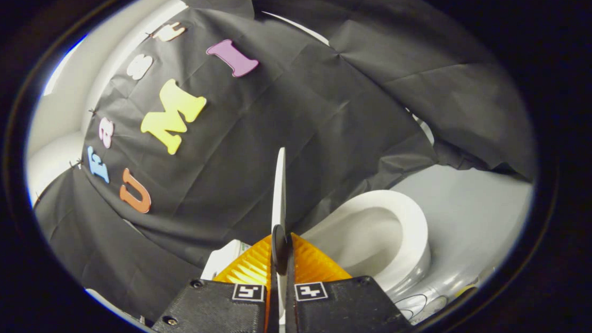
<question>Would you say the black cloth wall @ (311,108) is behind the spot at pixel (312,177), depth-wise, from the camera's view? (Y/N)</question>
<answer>N.</answer>
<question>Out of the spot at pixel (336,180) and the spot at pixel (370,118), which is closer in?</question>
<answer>The spot at pixel (370,118).</answer>
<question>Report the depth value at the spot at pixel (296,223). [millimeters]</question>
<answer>~1145 millimeters.</answer>
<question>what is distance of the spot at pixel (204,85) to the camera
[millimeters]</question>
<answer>~727 millimeters.</answer>
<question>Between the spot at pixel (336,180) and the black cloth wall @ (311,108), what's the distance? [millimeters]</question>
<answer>~528 millimeters.</answer>
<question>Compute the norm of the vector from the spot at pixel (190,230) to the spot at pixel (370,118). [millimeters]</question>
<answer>~1451 millimeters.</answer>
